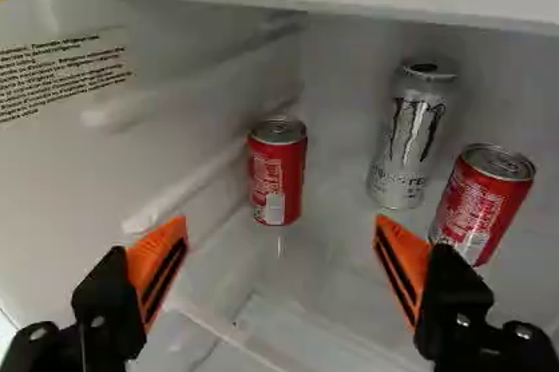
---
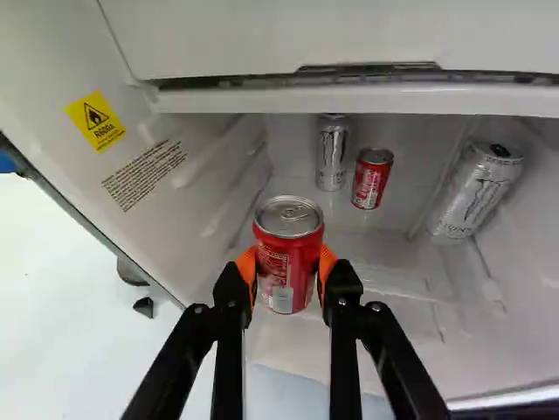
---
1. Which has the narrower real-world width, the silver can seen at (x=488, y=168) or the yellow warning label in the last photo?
yellow warning label
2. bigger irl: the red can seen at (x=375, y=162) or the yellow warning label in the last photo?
red can
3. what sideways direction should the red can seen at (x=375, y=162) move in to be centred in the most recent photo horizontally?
left
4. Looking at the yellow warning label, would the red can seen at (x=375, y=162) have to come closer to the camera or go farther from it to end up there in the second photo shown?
closer
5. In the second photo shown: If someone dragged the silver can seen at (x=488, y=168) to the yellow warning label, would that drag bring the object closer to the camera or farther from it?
closer
